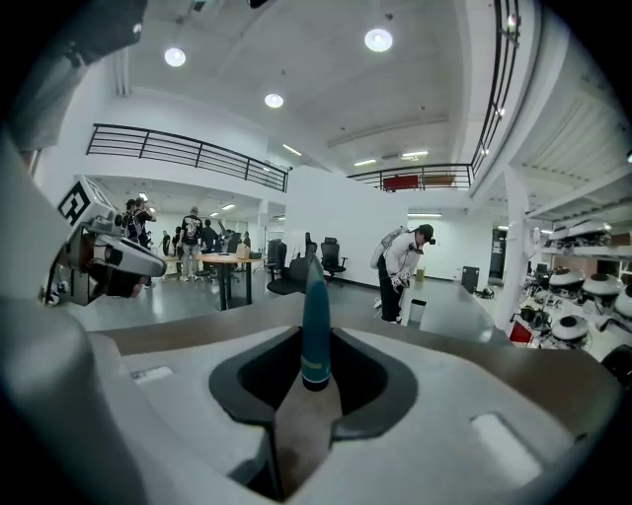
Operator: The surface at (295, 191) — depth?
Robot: 462.9 centimetres.
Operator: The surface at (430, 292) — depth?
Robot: 314.6 centimetres.
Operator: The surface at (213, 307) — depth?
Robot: 187.0 centimetres.
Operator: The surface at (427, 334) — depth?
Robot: 34.0 centimetres.
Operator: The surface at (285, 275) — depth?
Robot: 208.8 centimetres.
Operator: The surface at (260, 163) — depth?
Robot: 421.2 centimetres.
